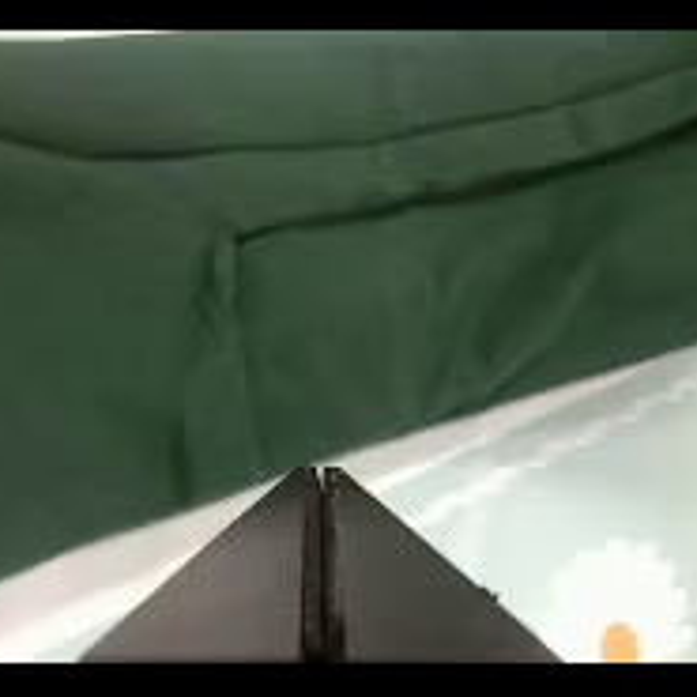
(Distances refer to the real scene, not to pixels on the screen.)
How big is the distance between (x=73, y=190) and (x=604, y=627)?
12.86 inches

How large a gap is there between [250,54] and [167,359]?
127mm

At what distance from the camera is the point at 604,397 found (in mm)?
464

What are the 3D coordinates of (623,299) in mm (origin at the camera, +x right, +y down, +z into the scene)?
(142, -25, 468)

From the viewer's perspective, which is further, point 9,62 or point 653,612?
point 653,612

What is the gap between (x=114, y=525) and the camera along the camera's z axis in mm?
310

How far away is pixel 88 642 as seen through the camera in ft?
0.991

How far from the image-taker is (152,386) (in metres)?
0.323

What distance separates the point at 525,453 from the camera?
42.9 centimetres

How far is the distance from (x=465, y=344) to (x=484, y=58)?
0.137 meters

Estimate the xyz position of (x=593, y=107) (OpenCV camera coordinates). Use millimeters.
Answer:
(126, -124, 468)

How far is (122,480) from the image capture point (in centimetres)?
31.3

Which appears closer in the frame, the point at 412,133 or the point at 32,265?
the point at 32,265

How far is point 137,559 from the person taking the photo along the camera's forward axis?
0.314m

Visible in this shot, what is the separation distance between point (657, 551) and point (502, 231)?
19.4 centimetres

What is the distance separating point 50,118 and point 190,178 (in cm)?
5.4

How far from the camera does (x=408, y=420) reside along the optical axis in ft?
1.271

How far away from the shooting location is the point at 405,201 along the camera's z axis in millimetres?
396

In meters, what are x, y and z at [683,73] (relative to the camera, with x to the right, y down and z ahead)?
(0.188, -0.154, 0.511)

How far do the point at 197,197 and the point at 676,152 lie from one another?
0.978 feet
